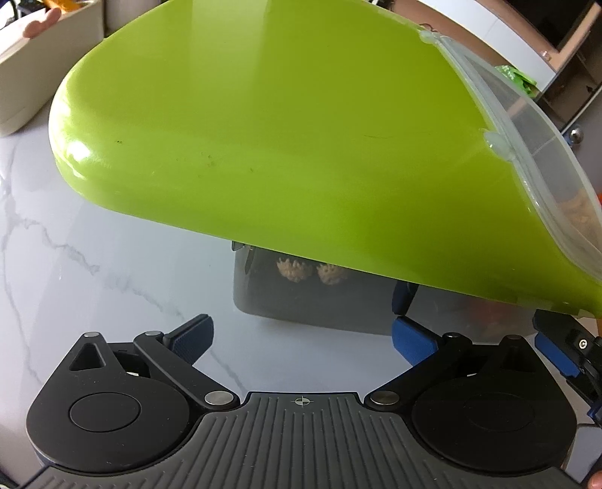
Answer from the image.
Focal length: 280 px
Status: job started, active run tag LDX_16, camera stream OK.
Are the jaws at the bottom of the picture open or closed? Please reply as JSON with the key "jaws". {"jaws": "open"}
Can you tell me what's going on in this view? A large glossy green object with a translucent edge fills much of the view, above a white surface with grey marble-like veins. Behind it is a dark, see-through container with a couple of fuzzy tan things visible. Black gripper parts with blue pads are at the bottom, and more black and blue hardware is at the right edge.
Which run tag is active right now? It's LDX_16.
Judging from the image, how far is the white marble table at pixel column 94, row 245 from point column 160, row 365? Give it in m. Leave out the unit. 0.149
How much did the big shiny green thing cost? The photo doesn't show what the green object cost, so I can't tell.
